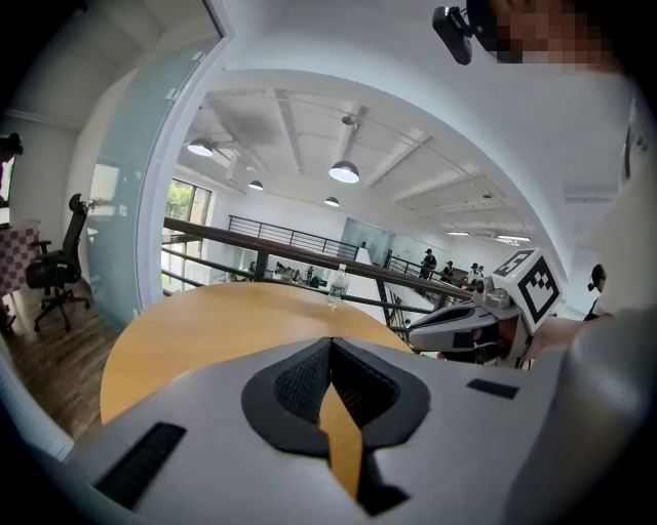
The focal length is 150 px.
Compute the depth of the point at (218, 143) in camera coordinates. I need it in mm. 2744 mm.
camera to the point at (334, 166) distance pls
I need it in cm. 226.4 cm.
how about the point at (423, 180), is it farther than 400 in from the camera No.
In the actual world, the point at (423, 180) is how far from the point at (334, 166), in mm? 3779 mm.
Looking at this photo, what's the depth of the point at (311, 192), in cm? 585.1 cm.
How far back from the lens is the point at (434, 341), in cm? 14.2 cm.
